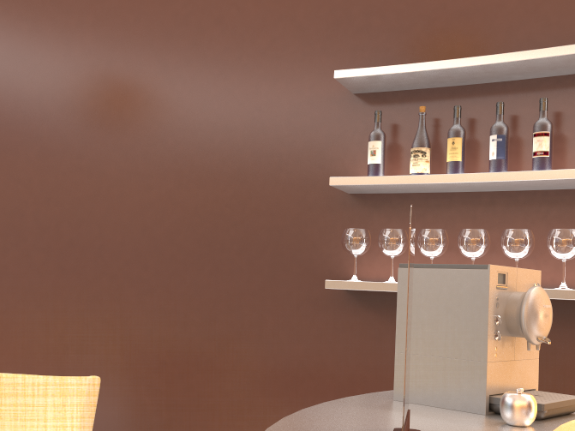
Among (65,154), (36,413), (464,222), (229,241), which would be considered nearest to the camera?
(36,413)

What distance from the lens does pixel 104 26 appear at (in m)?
3.79

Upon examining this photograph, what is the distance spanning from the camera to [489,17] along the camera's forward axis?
3179 mm

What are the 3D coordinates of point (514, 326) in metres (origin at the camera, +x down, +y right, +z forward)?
(0.26, 0.53, 1.79)

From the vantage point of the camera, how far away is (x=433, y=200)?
3.20 meters

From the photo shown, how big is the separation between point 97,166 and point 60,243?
0.42 m

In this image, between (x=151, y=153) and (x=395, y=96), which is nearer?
(x=395, y=96)

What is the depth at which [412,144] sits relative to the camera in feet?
10.2

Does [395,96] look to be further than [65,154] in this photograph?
No

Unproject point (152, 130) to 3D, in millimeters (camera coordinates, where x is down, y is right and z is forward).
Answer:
(-411, -657, 3675)

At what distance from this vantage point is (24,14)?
3858 millimetres

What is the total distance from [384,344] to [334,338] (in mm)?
223

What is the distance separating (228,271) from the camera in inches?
138

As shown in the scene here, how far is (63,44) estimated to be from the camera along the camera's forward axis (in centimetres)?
381

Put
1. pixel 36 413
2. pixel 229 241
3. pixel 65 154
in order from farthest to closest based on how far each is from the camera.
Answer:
pixel 65 154, pixel 229 241, pixel 36 413

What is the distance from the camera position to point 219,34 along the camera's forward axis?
364 centimetres

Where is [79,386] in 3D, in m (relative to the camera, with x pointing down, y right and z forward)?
(0.63, -0.77, 2.76)

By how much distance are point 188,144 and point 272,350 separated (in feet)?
3.46

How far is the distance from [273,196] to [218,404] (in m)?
0.99

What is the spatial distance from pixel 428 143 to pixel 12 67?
215 centimetres

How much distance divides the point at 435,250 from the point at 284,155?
86 centimetres

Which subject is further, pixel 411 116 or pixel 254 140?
pixel 254 140

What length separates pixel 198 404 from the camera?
3.47m
